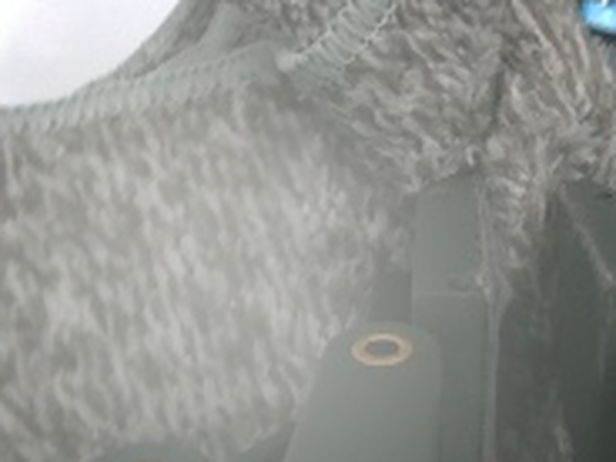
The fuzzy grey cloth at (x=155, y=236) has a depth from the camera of 10.3 cm.
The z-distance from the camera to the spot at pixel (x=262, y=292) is 9.9 cm.
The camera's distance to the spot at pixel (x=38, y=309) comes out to 10.3 cm.
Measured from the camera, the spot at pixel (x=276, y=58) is 9.8 cm away.
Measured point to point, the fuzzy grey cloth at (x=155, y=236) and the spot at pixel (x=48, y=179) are 1.8 cm apart.
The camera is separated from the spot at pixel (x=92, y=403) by 9.9 cm.
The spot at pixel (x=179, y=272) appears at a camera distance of 10.1 cm.
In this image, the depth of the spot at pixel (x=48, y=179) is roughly 10.8 cm.
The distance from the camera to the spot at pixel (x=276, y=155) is 10.1 cm.
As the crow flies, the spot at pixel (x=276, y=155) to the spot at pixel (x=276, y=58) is 1.3 cm.
